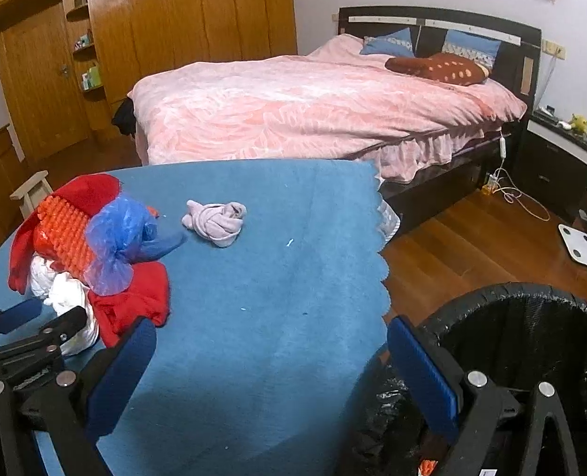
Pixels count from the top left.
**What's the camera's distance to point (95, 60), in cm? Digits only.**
202.9

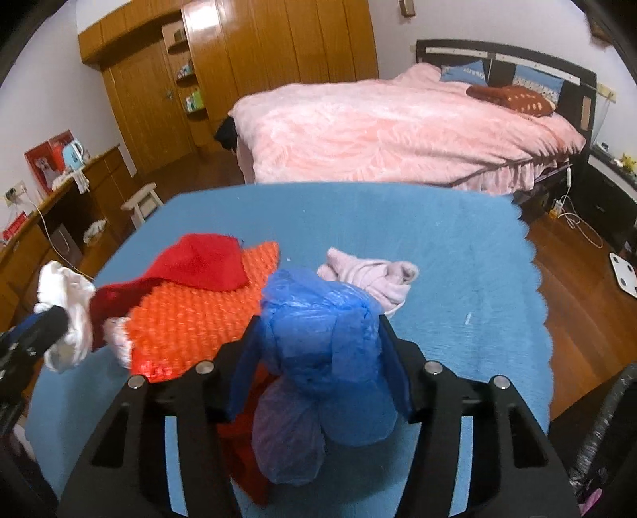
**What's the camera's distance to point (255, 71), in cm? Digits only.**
209.5

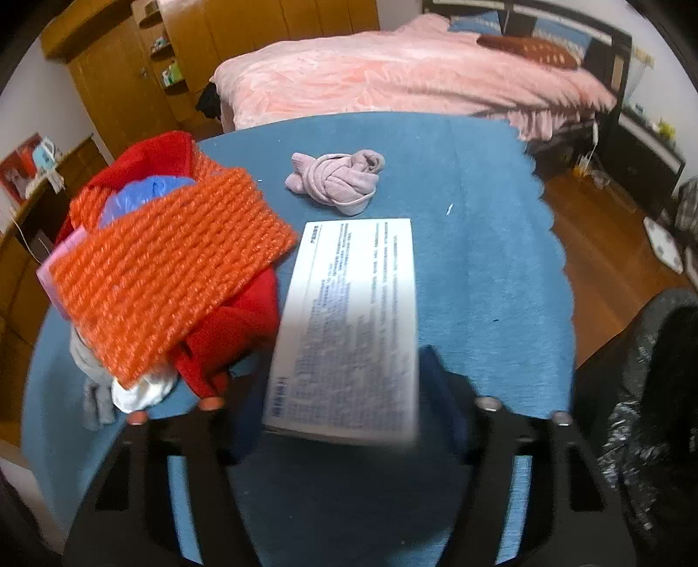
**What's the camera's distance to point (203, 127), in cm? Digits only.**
206.1

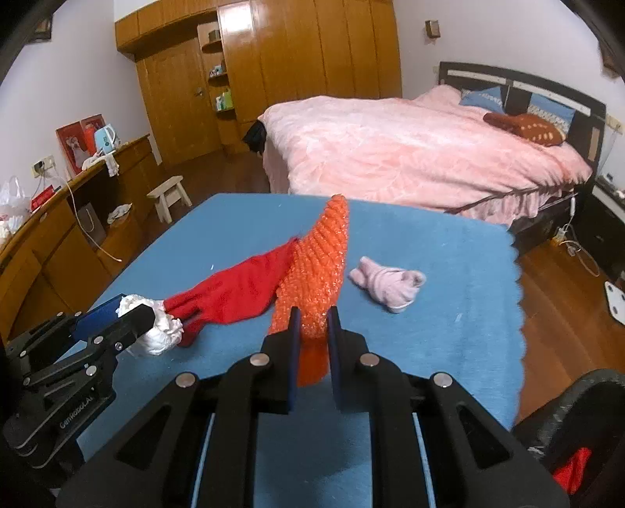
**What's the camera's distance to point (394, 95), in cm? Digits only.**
269.9

